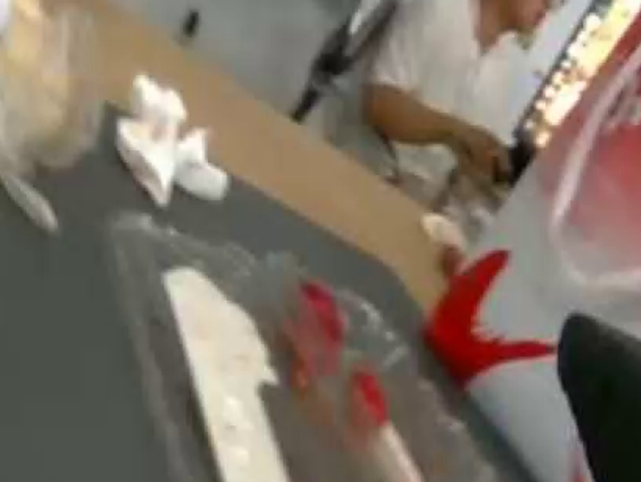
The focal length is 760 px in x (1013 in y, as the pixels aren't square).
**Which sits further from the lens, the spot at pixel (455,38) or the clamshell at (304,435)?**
The spot at pixel (455,38) is the farther one.

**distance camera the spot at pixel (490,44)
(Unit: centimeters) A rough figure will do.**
Roughly 248 centimeters.

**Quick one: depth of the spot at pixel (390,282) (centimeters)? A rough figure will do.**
Around 70 centimeters.

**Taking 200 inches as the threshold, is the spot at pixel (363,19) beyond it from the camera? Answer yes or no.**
No

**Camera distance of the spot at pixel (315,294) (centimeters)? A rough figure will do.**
That's 46 centimeters.

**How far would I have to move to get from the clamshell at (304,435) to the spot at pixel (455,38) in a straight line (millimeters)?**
It's about 2116 millimeters.

